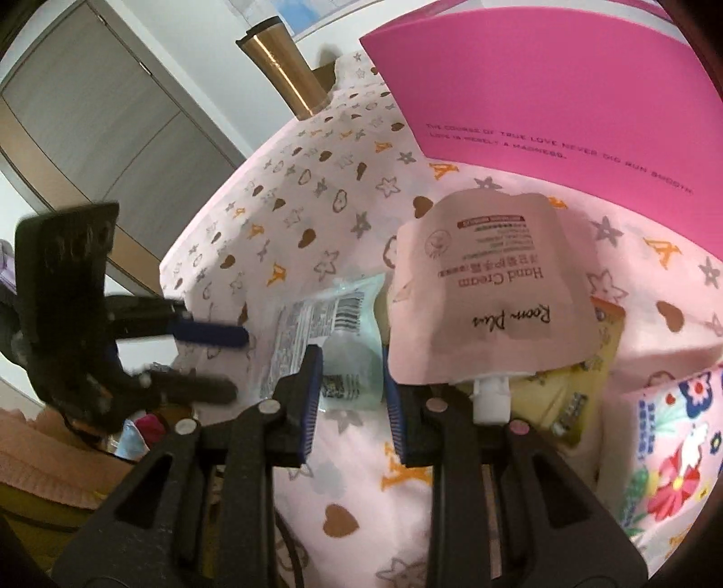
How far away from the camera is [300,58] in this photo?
33.6cm

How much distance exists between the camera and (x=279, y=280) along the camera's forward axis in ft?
0.639

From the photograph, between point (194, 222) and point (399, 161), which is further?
point (194, 222)

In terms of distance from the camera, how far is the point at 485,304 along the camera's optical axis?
0.079 m

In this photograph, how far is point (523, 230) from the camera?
82mm

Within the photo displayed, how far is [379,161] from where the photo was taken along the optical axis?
21.6cm

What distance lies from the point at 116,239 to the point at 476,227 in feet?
4.850

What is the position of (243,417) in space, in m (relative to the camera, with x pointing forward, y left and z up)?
(0.073, 0.032, -0.040)

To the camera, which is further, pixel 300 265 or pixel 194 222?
pixel 194 222

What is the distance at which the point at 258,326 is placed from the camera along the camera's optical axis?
0.180 meters

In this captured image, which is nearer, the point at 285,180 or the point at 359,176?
the point at 359,176

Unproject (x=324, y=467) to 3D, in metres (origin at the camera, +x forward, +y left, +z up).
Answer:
(0.107, 0.012, -0.084)

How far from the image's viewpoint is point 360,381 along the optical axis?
114 millimetres

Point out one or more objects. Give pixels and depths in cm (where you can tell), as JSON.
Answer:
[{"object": "hand-cream pouch", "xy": [488, 290], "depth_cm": 8.0}, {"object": "floral tissue pack", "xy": [669, 452]}, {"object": "yellow packet", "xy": [583, 389]}]

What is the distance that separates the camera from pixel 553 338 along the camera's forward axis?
0.215ft

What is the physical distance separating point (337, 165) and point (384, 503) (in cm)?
25.8

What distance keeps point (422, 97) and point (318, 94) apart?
33.5 centimetres

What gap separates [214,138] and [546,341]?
4.916 ft
